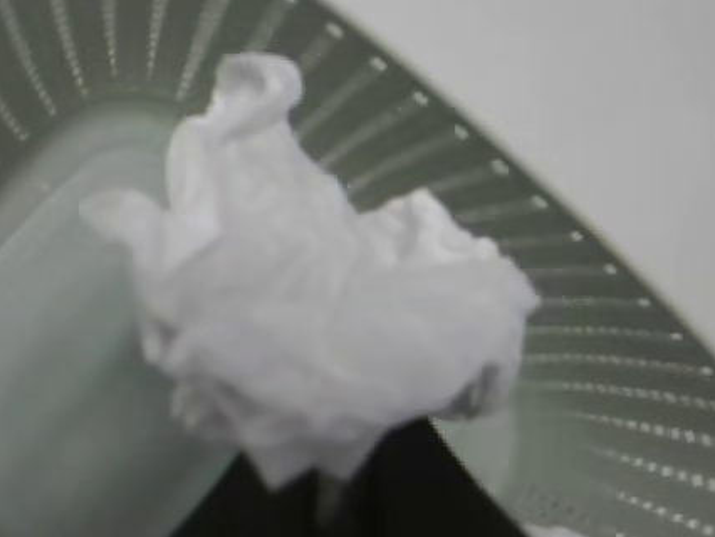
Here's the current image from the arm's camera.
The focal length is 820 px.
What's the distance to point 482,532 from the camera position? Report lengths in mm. 78 mm
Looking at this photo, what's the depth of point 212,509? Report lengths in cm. 8.2 cm
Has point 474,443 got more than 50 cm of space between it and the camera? No
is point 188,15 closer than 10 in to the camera Yes
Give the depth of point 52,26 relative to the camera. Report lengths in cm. 17.6 cm
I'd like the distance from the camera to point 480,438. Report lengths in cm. 25.8 cm
